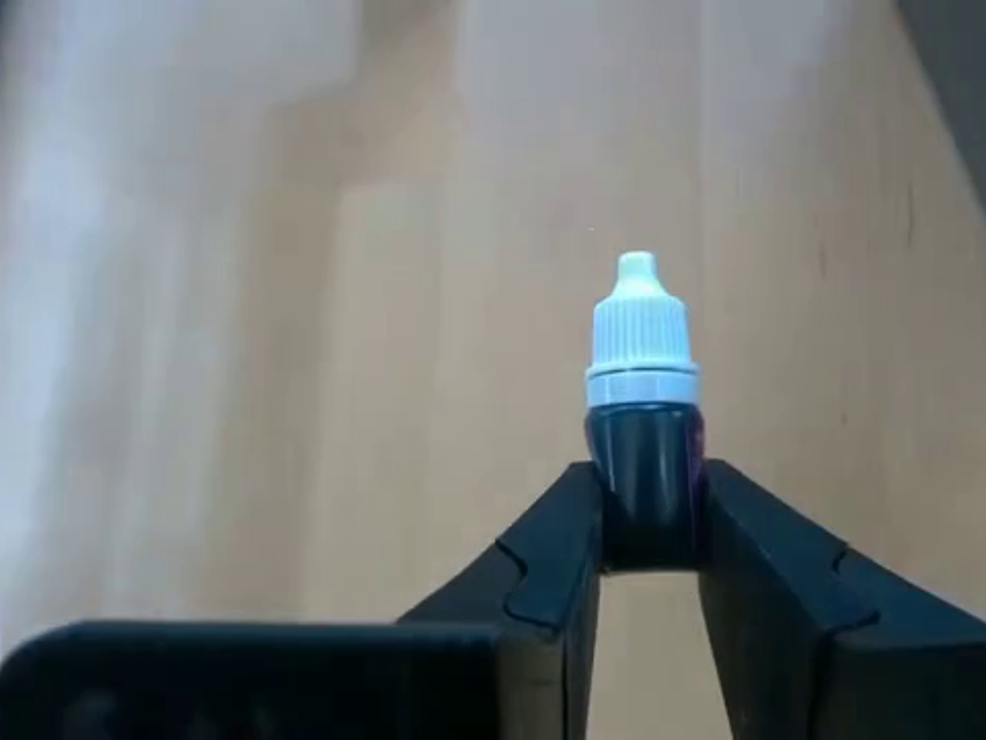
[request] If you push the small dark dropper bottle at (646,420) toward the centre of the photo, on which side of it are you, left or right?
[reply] Right.
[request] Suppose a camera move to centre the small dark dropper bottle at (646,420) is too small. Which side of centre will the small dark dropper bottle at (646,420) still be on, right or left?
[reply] Right.
